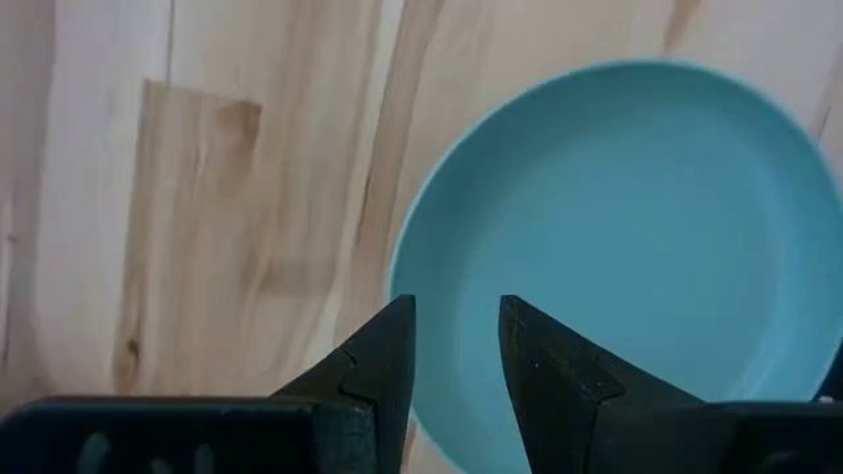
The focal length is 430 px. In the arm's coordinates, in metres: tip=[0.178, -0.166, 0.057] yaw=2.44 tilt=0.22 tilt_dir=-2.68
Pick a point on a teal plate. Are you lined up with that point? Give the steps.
Teal plate: at (627, 203)
Spot straight below the gripper: (436, 266)
Error right in the image: about 0.082 m
Error up in the image: about 0.024 m
Image right, in the arm's axes = (cos(yaw), sin(yaw)) = (cos(2.44), sin(2.44)) = (-0.764, 0.645)
Image up, in the arm's axes = (-sin(yaw), cos(yaw)) = (-0.645, -0.764)
Move = error right * image right + error up * image up = 0.082 * (-0.764, 0.645) + 0.024 * (-0.645, -0.764) = (-0.078, 0.035) m
Target = tip + move = (0.178, -0.166) + (-0.078, 0.035) = (0.100, -0.131) m
Length of the move = sqrt((-0.078)^2 + 0.035^2) = 0.085 m
Lined up (within 0.02 m)? 0.085 >= 0.02, so no
